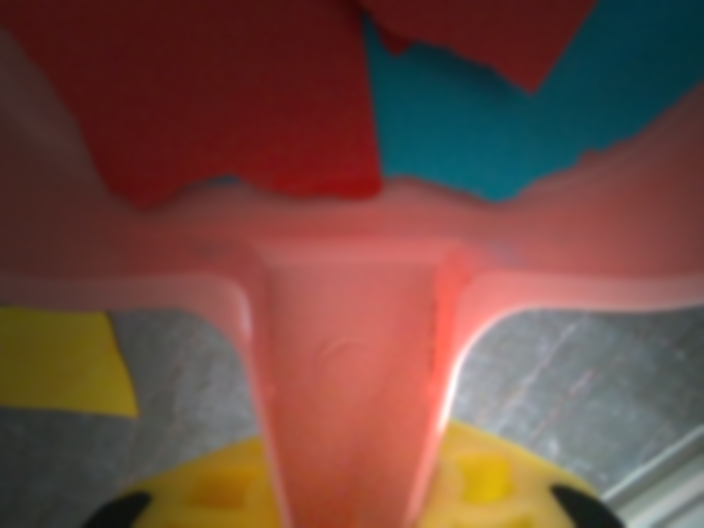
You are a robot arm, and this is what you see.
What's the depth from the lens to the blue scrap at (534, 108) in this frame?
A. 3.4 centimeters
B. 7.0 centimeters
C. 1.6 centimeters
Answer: B
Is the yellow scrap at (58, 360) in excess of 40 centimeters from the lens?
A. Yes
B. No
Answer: B
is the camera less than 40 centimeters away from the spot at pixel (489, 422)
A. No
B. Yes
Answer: B
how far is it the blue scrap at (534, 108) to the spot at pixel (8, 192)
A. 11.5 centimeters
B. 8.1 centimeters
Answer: B
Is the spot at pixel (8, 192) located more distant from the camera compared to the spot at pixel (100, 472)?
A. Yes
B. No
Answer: B
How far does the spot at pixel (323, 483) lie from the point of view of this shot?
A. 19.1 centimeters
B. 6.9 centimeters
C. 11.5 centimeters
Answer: B
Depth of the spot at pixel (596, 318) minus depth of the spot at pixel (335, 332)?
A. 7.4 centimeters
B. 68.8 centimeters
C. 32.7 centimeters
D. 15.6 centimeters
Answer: D
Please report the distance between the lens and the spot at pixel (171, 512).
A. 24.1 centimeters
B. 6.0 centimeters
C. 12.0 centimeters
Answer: B
